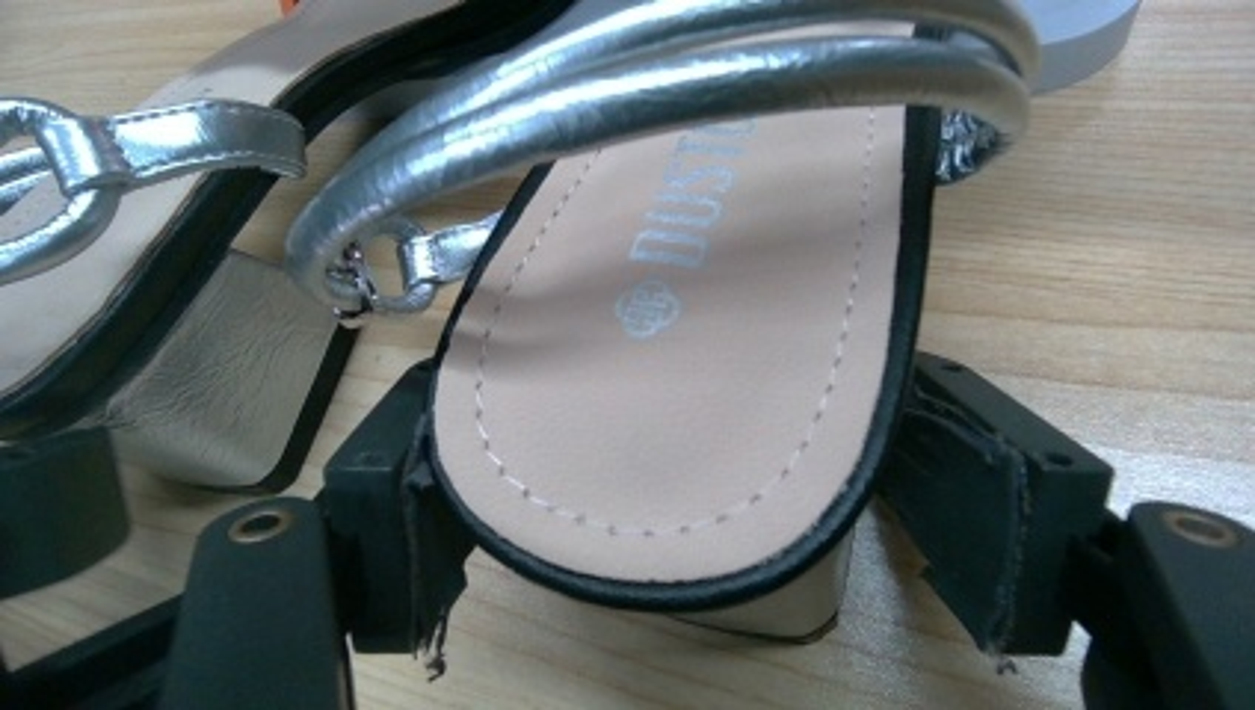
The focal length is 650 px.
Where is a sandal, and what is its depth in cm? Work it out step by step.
Position in the image: (676, 344)
Edges: (433, 463), (1033, 45)
Size in the image = √((1033 − 433)² + (463 − 45)²) = 731 px
True size ≈ 6.9 cm
Depth = focal length × true size / size in the image = 650 × 6.9 / 731 = 6.1 cm
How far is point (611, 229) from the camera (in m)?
0.074
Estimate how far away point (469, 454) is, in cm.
6.4
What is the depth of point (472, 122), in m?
0.049
